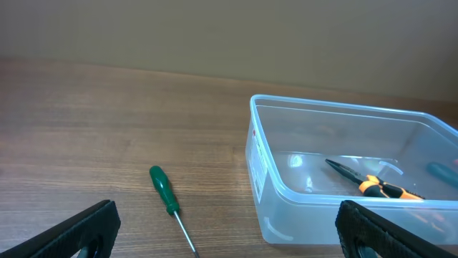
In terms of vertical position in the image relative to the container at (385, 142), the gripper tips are further down.
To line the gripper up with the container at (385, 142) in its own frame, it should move 0.271 meters right and 0.125 meters down.
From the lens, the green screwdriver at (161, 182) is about 0.286 meters away.
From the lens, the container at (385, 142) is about 0.403 meters away.
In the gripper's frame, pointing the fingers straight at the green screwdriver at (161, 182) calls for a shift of 0.085 meters left and 0.112 meters down.
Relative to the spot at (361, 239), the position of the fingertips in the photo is higher.
